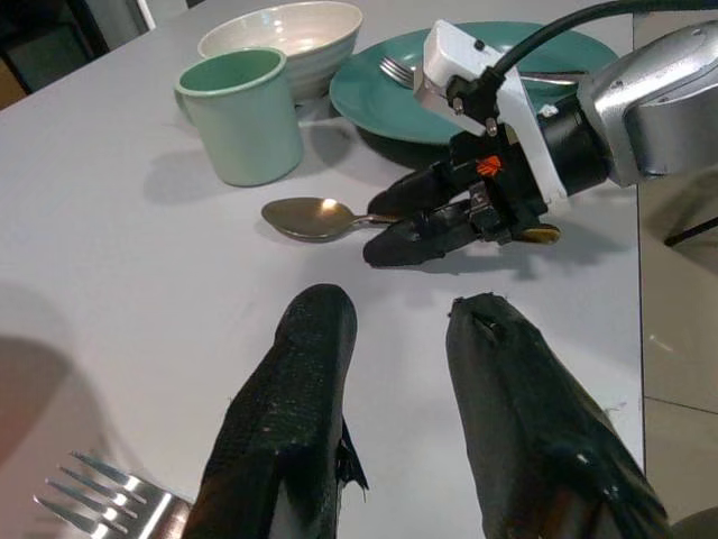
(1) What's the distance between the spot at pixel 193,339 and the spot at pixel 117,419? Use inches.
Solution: As the crow flies, the spot at pixel 193,339 to the spot at pixel 117,419 is 2.2 in.
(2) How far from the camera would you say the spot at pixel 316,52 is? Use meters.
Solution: The spot at pixel 316,52 lies at roughly 0.382 m from the camera.
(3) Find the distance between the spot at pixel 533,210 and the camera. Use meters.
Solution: From the lens, the spot at pixel 533,210 is about 0.231 m away.
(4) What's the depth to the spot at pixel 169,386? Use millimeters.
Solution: From the viewpoint of this photo, the spot at pixel 169,386 is 242 mm away.
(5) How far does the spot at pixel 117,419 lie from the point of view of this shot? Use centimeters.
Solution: The spot at pixel 117,419 has a depth from the camera of 23.1 cm.
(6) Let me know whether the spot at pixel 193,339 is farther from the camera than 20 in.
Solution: No.
